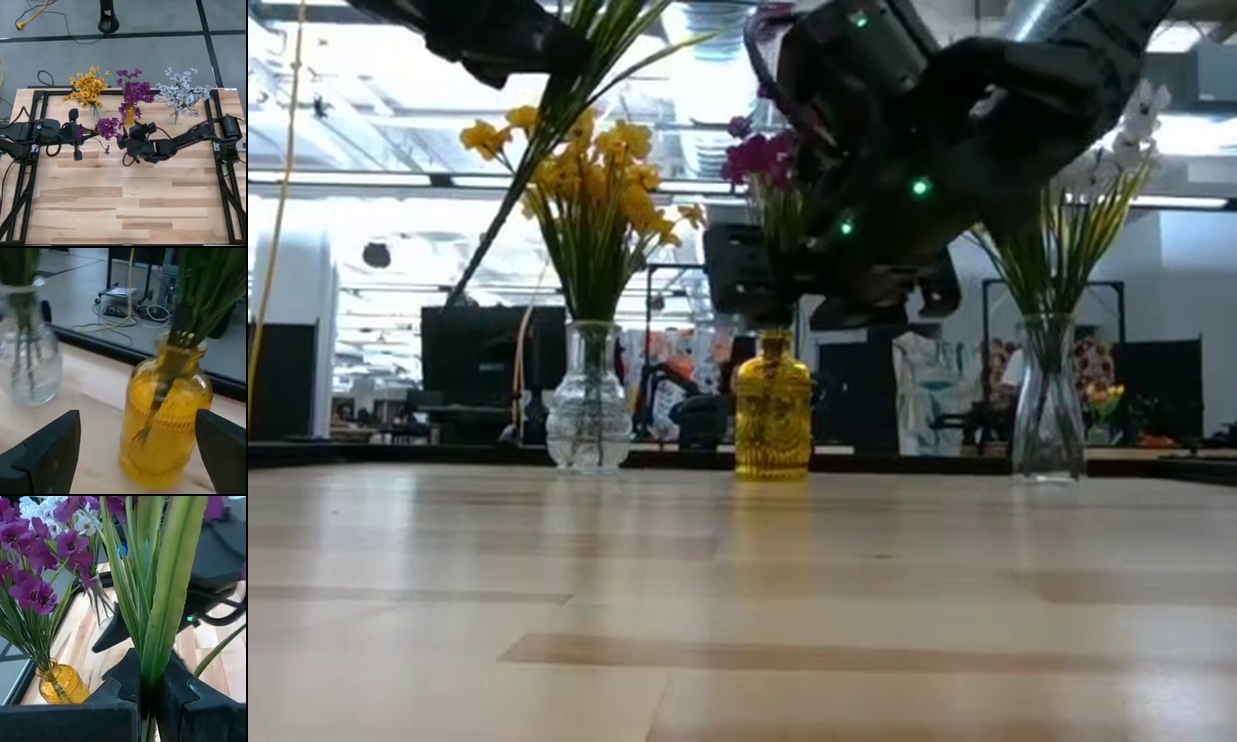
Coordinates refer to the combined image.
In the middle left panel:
How far does the hand need to go straight ahead to be even with the amber vase at (164, 424)?
A: 1.4 inches
B: 2.2 inches
C: 0.9 inches
-> B
how far left or right do the fingers have to go to be in line with the amber vase at (164, 424)
A: 0.9 inches right
B: 0.9 inches left
-> A
What is the up/down distance the TCP must travel in the tool frame to align with the amber vase at (164, 424)?
A: 1.4 inches up
B: 1.4 inches down
-> B
